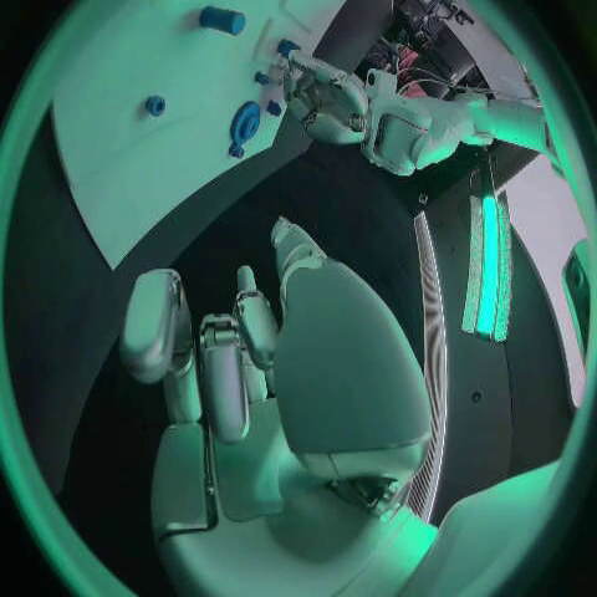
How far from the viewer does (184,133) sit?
132 millimetres

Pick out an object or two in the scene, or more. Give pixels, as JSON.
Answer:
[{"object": "board", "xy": [137, 149]}]

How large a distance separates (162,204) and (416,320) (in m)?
1.852

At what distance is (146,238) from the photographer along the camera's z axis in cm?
17.8

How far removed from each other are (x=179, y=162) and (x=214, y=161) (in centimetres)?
7.4

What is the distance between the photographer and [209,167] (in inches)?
8.45

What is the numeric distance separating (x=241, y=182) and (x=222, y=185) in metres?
0.084

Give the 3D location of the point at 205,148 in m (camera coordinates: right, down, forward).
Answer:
(-0.119, -0.165, 0.179)

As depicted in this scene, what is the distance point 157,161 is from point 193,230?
188 mm

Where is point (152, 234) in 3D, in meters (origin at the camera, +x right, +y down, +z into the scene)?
(-0.204, -0.075, 0.189)

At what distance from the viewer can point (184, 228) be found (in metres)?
0.264

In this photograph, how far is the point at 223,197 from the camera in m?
0.332

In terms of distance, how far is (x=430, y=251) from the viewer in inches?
66.75

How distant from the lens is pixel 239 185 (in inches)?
14.43

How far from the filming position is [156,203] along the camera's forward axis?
158 millimetres

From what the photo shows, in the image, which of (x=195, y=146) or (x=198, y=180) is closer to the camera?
(x=195, y=146)
